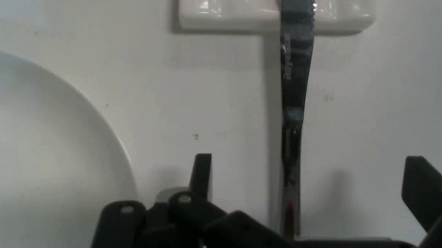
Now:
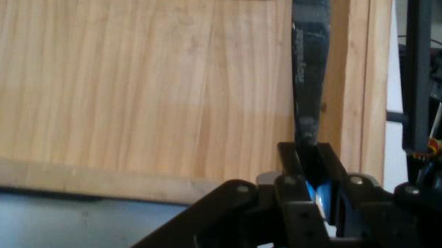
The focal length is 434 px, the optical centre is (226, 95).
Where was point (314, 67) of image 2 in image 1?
moved
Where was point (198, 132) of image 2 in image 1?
out of view
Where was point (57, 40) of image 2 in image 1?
out of view
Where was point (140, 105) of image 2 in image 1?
out of view
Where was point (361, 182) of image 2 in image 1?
on the gripper
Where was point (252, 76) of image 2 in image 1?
out of view
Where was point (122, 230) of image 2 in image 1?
out of view
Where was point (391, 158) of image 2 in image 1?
out of view
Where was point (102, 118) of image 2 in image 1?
out of view
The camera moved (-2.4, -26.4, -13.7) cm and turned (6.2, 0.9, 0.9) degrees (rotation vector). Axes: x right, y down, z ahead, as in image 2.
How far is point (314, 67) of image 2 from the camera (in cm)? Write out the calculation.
Same point in image 1: it moved, so can't triangulate
Depth: about 16.8 cm
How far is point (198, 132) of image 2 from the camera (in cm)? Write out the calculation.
Same point in image 1: out of view, so can't triangulate
Depth: about 39.3 cm
